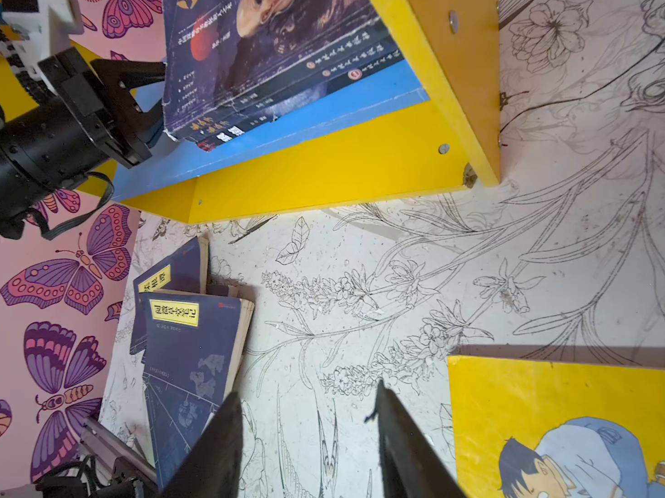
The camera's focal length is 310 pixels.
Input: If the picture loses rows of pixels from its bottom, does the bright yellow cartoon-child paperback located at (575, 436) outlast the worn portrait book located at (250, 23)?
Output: no
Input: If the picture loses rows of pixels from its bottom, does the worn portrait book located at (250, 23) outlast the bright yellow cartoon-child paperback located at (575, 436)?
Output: yes
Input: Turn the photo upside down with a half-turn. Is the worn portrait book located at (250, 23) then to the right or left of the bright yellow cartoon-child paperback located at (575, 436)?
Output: right
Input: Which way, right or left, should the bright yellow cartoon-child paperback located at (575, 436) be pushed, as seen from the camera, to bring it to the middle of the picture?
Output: left
